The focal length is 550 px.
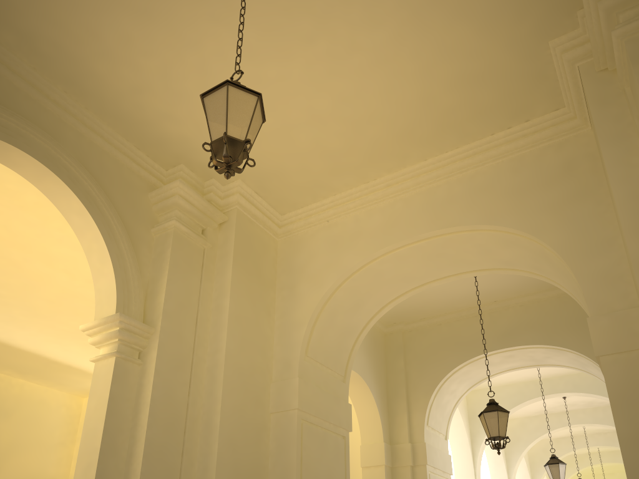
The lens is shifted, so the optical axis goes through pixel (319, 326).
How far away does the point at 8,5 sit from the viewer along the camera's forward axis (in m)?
5.28

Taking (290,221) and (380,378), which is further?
(380,378)

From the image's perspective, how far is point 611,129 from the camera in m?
5.12

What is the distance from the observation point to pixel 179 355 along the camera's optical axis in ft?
21.6

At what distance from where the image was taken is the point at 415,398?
36.9 feet

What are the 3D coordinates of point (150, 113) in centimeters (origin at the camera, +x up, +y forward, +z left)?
(254, 651, 201)

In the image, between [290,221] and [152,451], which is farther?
[290,221]

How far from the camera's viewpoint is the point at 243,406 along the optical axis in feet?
22.5

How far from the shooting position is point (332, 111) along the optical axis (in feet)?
21.2

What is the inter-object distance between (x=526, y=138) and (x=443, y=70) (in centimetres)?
144

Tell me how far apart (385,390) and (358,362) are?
1236mm

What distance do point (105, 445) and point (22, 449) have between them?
1149 cm

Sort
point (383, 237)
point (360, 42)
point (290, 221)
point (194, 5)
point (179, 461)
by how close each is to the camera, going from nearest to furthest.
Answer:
1. point (194, 5)
2. point (360, 42)
3. point (179, 461)
4. point (383, 237)
5. point (290, 221)

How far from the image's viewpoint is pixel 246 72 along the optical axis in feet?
19.6

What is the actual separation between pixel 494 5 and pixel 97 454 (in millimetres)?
5954

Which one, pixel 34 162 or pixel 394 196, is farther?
pixel 394 196

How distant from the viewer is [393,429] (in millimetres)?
11135

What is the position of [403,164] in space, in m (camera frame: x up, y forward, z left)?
(2.17, 7.29, -1.12)

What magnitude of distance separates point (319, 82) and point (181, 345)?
3.44m

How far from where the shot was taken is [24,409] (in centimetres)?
1553

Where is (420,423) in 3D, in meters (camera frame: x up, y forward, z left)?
(-1.94, 10.98, -2.04)

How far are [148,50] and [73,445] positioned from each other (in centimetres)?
1391

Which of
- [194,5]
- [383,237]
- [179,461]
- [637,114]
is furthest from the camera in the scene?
[383,237]
